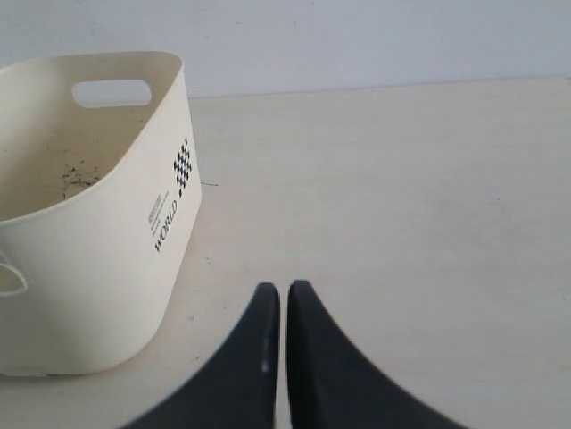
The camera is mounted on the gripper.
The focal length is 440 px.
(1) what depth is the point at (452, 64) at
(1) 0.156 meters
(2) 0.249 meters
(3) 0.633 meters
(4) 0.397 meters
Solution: (3)
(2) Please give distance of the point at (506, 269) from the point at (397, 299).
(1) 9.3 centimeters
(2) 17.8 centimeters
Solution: (1)
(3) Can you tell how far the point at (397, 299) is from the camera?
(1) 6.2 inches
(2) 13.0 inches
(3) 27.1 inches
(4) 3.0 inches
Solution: (2)
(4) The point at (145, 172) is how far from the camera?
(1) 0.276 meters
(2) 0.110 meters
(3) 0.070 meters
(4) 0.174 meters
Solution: (1)
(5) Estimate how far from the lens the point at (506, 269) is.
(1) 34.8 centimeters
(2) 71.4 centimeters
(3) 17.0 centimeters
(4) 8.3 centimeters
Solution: (1)
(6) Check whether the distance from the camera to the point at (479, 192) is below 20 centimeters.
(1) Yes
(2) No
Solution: (2)
